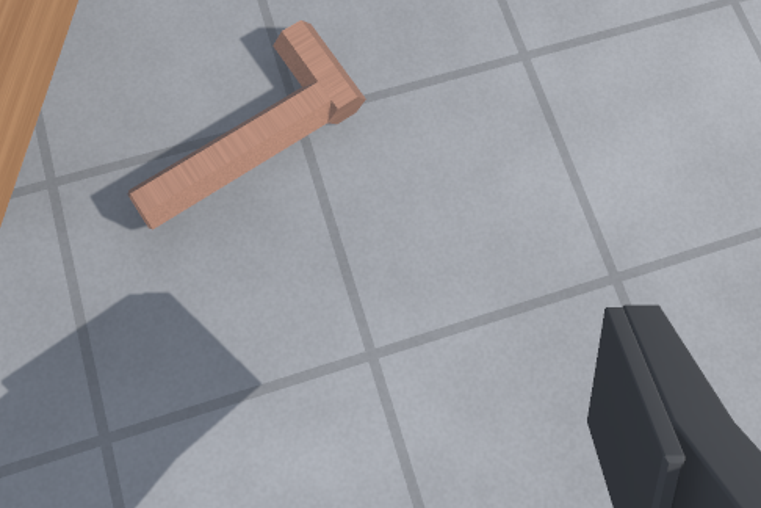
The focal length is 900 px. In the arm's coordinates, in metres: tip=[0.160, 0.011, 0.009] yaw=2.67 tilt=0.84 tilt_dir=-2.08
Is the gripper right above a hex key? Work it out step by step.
Hex key: at (260, 132)
Spot straight below the gripper: (291, 400)
Offset right in the picture ≈ -0.007 m
Offset up in the picture ≈ 0.047 m
Picture right, in the arm's axes = (cos(yaw), sin(yaw)) = (cos(2.67), sin(2.67)) = (-0.891, 0.454)
Picture up, in the arm's axes = (-sin(yaw), cos(yaw)) = (-0.454, -0.891)
Move = offset right · picture right + offset up · picture up = -0.007 · (-0.891, 0.454) + 0.047 · (-0.454, -0.891) = (-0.015, -0.045) m
New position = tip + move = (0.160, 0.011) + (-0.015, -0.045) = (0.145, -0.034) m
Distance to move = √((-0.015)² + (-0.045)²) = 0.047 m
Lined up (within 0.02 m)? 0.047 ≥ 0.02, so no
